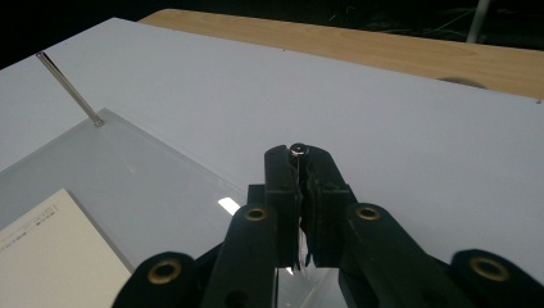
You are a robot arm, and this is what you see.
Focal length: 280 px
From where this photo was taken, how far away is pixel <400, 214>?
Roughly 13.9 centimeters.
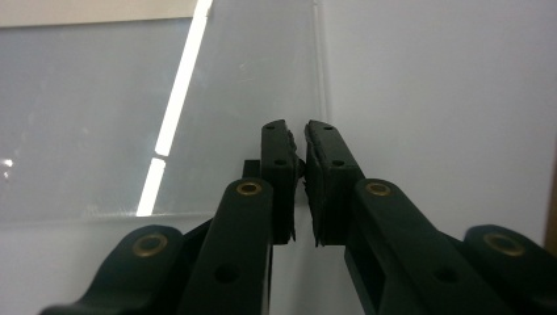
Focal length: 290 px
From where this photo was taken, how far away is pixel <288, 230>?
Roughly 8.3 centimeters.
